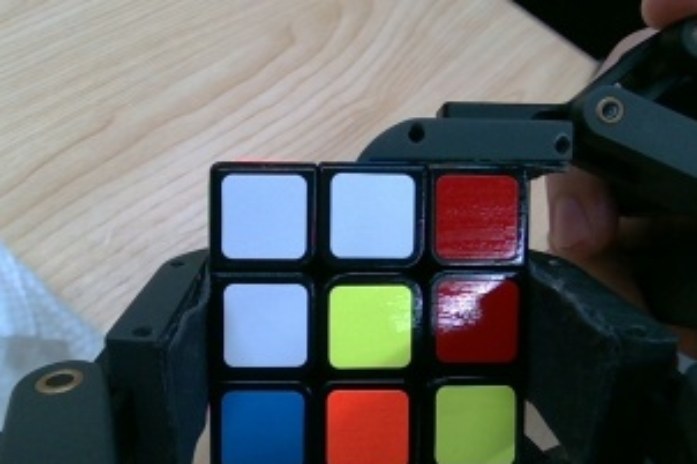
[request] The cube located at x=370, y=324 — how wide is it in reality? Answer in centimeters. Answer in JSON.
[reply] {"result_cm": 1.5}
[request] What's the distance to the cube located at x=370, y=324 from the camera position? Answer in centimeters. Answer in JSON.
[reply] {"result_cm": 8.9}
